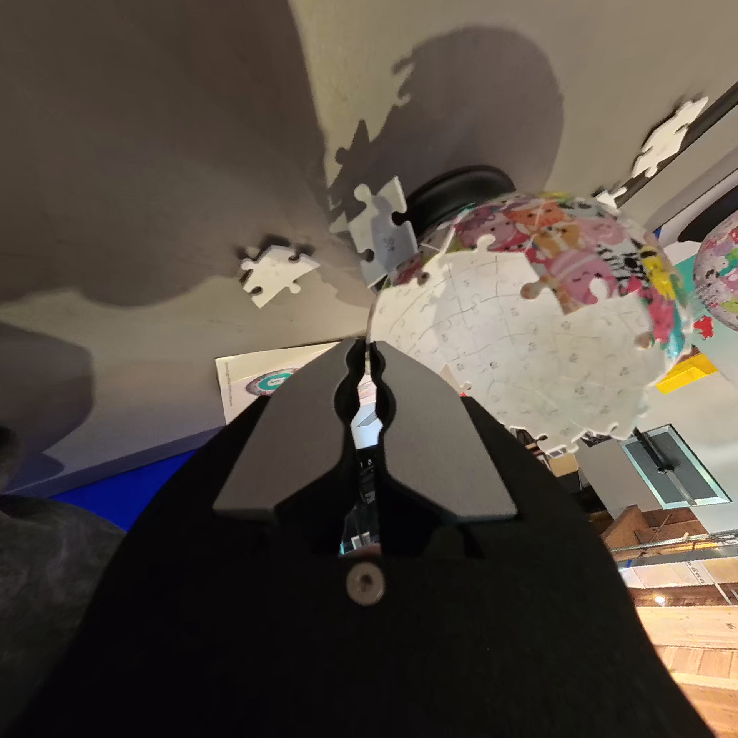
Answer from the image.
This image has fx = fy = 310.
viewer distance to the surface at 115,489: 28 centimetres
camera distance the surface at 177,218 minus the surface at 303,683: 7 centimetres
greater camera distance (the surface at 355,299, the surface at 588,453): The surface at 588,453
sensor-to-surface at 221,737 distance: 4 centimetres
